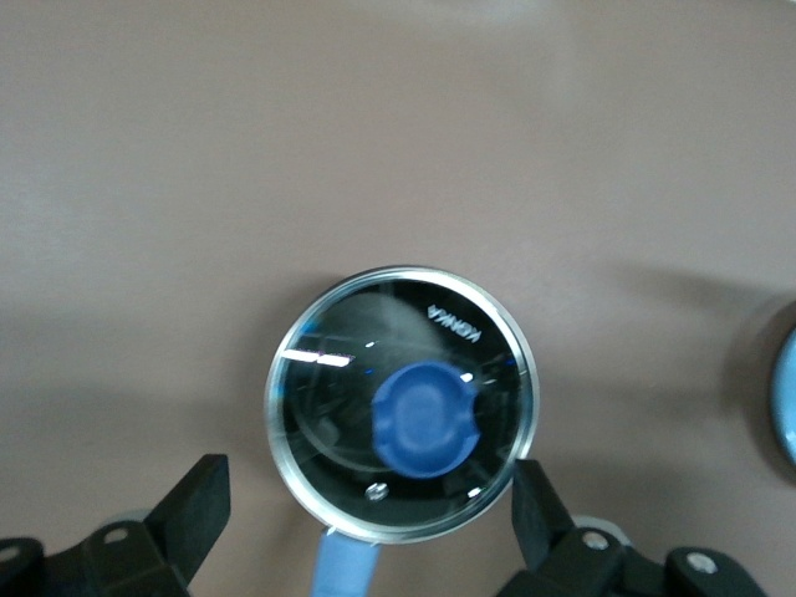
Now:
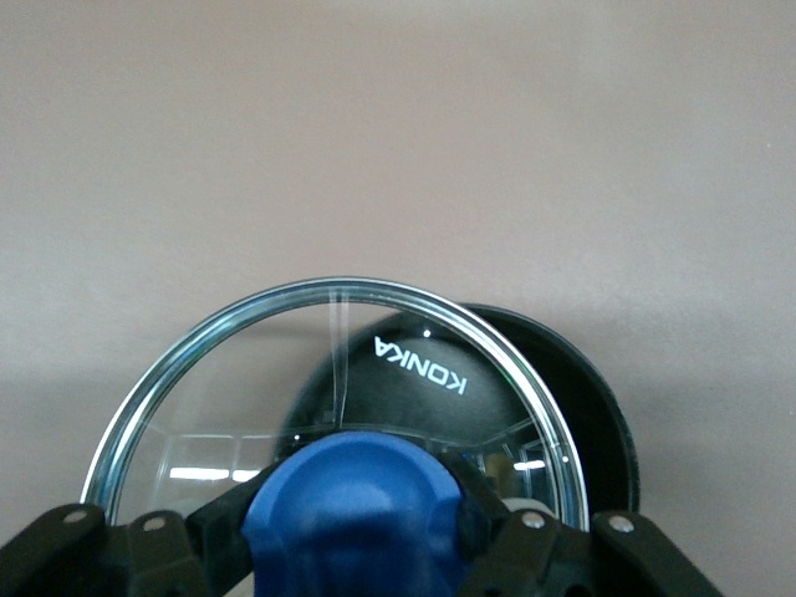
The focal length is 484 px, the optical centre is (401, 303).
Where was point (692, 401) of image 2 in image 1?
[582, 365]
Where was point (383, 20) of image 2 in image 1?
[396, 25]
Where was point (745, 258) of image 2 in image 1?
[642, 265]
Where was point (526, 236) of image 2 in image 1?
[481, 221]
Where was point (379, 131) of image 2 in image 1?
[379, 117]
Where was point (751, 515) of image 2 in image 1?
[608, 454]
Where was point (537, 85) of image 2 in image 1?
[510, 102]
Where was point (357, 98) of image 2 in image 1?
[365, 87]
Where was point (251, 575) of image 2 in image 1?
on the gripper
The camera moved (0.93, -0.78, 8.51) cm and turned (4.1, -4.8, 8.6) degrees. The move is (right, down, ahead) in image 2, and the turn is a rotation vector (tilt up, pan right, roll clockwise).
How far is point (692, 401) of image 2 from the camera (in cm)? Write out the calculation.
Match in image 1: (582, 365)
Lens distortion: small
Corrected for the turn = (582, 365) rotated by (-4.1, 4.8, -8.6) degrees = (642, 371)
Parallax in x = 642 - 692 = -50 px
Pixels from centre = 642 - 401 = 241 px
Depth = (focal length · move right - pixels from centre · move ahead) / parallax = (484 · 0.93 - 241 · 8.51) / (-50) = (450.12 - 2050.91) / (-50) = -1600.79 / (-50) = 32.0 cm
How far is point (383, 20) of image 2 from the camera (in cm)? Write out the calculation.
Match in image 1: (396, 25)
Lens distortion: small
Corrected for the turn = (396, 25) rotated by (-4.1, 4.8, -8.6) degrees = (398, 70)
Parallax in y = 70 - 20 = 50 px
Pixels from centre = 70 - 303 = -233 px
Depth = (focal length · move down - pixels from centre · move ahead) / parallax = (484 · (-0.78) - (-233) · 8.51) / 50 = (-377.52 - (-1982.83)) / 50 = 1605.31 / 50 = 32.1 cm
